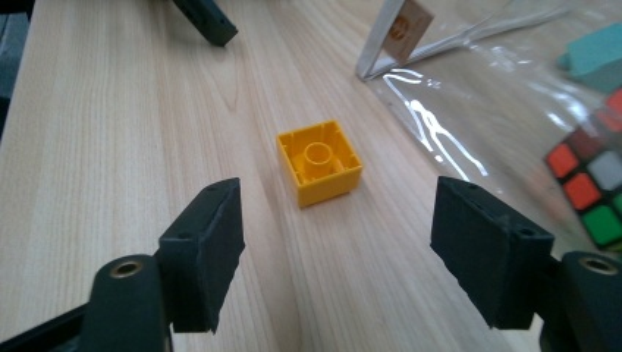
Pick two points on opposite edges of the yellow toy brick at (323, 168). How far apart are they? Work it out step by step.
True size ≈ 3.6 cm
Edges: (309, 127), (334, 196)
Apparent size = √((334 - 309)² + (196 - 127)²) = 73 px
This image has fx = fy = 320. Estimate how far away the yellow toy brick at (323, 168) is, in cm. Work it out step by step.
Depth = focal length · true size / apparent size = 320 · 3.6 / 73 = 15.8 cm
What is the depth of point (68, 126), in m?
0.181
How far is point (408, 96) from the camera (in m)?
0.203
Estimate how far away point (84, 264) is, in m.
0.139
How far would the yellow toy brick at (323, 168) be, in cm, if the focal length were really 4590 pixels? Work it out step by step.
Depth = focal length · true size / apparent size = 4590 · 3.6 / 73 = 226.4 cm
